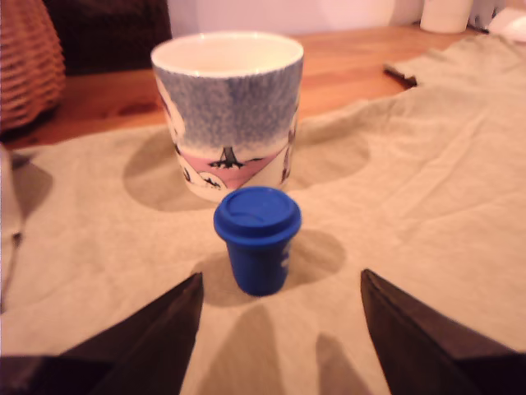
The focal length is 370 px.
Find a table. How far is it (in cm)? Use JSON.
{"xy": [345, 66], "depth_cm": 44.4}
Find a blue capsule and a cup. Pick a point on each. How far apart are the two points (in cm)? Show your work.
Blue capsule: pixel (257, 240), depth ≈ 13.7 cm
Cup: pixel (228, 115), depth ≈ 18.1 cm
Difference across the image ≈ 5.8 cm
Depth difference = 18.1 - 13.7 = 4.4 cm
Straight-line distance = √(difference across the image² + depth difference²) = √(5.8² + 4.4²) = 7.3 cm
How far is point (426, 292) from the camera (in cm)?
16.3
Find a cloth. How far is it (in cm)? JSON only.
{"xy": [426, 205], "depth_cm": 21.4}
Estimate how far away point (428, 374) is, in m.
0.081
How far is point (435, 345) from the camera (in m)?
0.079
